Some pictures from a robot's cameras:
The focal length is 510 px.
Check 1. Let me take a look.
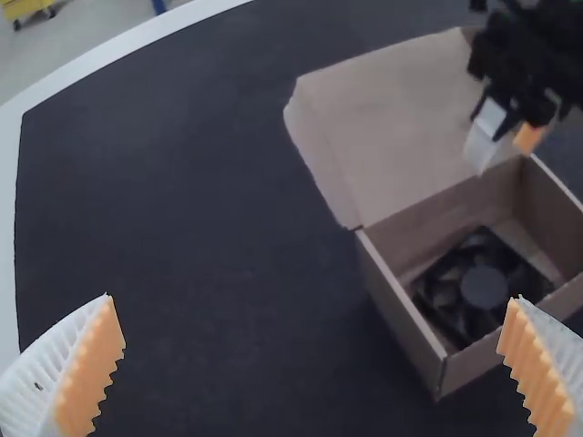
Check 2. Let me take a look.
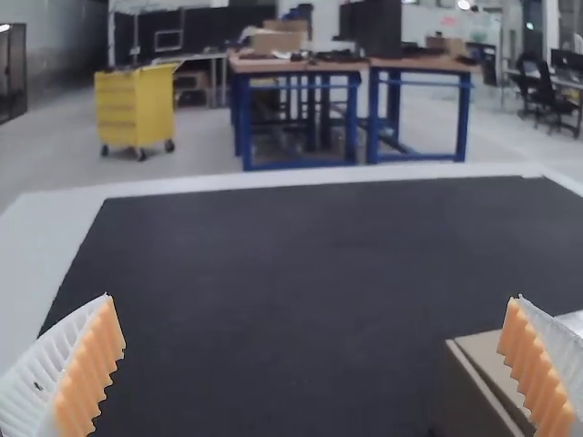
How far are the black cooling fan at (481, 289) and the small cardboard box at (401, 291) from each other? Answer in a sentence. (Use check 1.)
The Euclidean distance from the black cooling fan at (481, 289) to the small cardboard box at (401, 291) measures 0.092m.
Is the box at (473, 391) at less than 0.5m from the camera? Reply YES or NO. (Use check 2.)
YES.
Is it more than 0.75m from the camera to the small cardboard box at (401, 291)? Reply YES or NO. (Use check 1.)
NO.
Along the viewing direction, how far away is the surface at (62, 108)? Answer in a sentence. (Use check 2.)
The camera is separated from the surface at (62, 108) by 7.813m.
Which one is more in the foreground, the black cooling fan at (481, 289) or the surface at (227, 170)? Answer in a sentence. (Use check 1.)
In the comparison between the black cooling fan at (481, 289) and the surface at (227, 170), the closer to the camera is the black cooling fan at (481, 289).
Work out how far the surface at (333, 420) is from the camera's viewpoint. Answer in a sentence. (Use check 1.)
The surface at (333, 420) sits 0.378m from the camera.
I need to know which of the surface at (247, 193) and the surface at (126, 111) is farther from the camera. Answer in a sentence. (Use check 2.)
As for the surface at (247, 193) and the surface at (126, 111), the farther away is the surface at (126, 111).
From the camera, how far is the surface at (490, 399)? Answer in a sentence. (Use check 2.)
The distance from the camera to the surface at (490, 399) is 0.277m.
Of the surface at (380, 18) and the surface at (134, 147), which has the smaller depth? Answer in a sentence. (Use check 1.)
Looking at the surface at (380, 18) and the surface at (134, 147), what sits nearer the lens is the surface at (134, 147).
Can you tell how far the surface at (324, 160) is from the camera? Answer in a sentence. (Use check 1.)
The camera is separated from the surface at (324, 160) by 0.335m.
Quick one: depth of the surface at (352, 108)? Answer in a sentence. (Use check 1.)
The camera sees the surface at (352, 108) at a depth of 0.380m.
